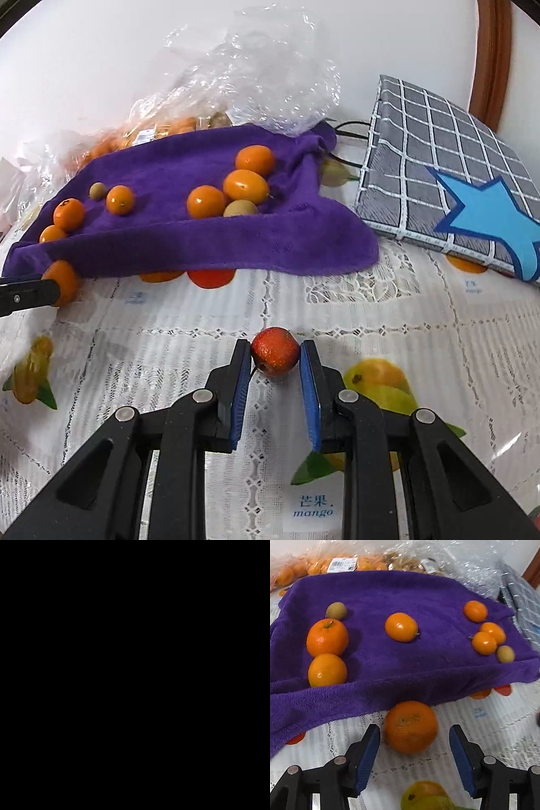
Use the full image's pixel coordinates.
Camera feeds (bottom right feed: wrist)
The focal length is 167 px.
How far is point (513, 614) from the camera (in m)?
0.23
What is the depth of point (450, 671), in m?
0.14
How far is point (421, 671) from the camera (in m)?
0.17
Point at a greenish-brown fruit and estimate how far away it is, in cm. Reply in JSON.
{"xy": [336, 610], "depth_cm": 16.6}
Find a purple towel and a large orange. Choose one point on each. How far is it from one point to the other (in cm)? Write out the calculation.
Purple towel: at (390, 671), depth ≈ 16.1 cm
Large orange: at (411, 727), depth ≈ 11.2 cm
Difference across the image ≈ 4.7 cm
Depth difference = 16.1 - 11.2 = 4.9 cm
Total distance = √(difference across the image² + depth difference²) = √(4.7² + 4.9²) = 6.8 cm
